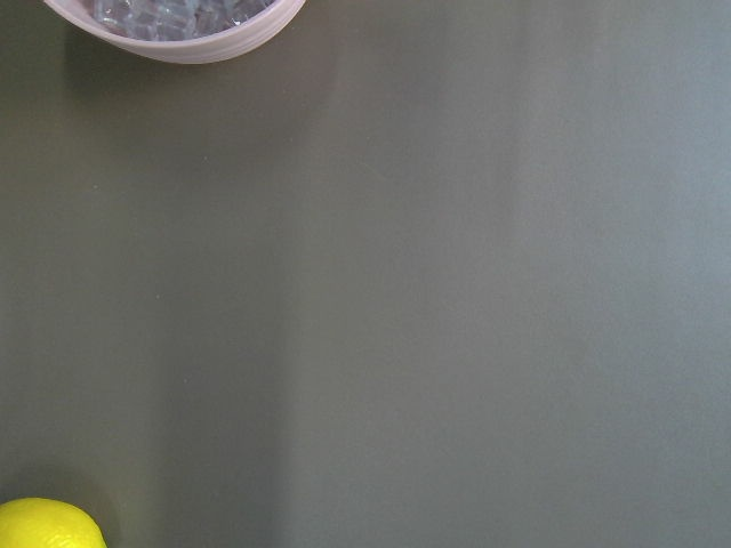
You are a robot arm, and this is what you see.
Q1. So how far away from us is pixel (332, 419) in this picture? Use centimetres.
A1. 38.2

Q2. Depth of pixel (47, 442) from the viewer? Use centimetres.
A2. 38.3

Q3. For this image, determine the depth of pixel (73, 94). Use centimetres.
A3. 38.8

